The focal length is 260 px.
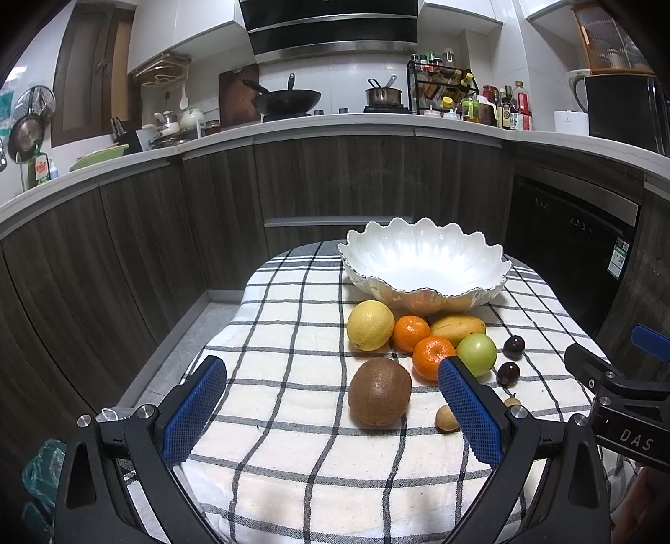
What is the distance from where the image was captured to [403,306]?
0.327 m

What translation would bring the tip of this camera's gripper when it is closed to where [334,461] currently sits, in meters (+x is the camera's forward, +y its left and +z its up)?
(0.050, -0.002, -0.114)

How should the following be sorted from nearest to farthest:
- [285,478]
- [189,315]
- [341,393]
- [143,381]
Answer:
[285,478], [341,393], [143,381], [189,315]

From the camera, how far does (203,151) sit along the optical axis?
2.803ft

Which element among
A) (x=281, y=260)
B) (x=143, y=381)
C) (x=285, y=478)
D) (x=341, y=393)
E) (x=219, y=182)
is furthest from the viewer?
(x=219, y=182)

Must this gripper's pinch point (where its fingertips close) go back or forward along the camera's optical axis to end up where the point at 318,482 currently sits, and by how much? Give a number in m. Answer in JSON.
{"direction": "forward", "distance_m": 0.033}

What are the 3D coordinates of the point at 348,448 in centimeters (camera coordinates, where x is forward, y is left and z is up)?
(19.1, -1.4, -14.3)

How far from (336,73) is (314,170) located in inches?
31.02

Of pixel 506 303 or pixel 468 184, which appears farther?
pixel 468 184

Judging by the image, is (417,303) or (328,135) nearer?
(417,303)

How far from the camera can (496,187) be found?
2.627ft

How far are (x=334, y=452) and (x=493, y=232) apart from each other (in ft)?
3.382

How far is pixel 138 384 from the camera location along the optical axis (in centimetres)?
70.8

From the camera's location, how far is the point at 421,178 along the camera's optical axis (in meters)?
0.842

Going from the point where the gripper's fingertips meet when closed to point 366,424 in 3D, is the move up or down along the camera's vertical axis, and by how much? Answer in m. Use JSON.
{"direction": "down", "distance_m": 0.095}

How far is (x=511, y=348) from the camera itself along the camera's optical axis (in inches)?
10.05

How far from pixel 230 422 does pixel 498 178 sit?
108.2 cm

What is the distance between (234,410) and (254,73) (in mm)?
1650

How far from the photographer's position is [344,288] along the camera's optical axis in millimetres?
427

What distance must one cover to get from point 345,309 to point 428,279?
0.529ft

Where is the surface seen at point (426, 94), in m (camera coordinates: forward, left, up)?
(1.017, -0.497, 1.002)

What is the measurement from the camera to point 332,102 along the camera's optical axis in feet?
3.847

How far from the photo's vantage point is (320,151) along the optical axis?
2.743 ft

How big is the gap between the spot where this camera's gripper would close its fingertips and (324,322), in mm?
223

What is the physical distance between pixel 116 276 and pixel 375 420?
0.886 metres

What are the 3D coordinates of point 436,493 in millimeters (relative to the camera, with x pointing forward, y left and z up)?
(142, -83, -167)

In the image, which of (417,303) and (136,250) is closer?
(417,303)
